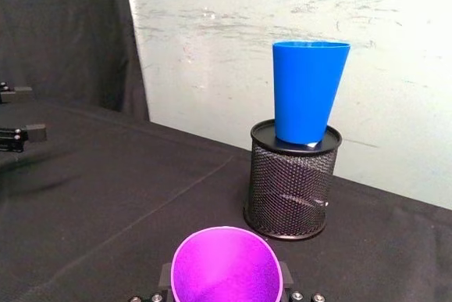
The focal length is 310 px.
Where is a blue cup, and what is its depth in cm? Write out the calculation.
Pixel: (309, 89)
Edge pixels: (274, 93), (336, 93)
Apparent span = 336 - 274 = 62 px
Physical span ~ 5.1 cm
Depth = focal length * physical span / apparent span = 310 * 5.1 / 62 = 25.5 cm
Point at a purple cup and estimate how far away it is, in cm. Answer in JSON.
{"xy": [226, 289], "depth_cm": 17.5}
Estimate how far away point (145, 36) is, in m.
0.944
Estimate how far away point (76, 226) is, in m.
0.330
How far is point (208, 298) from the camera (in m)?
0.176
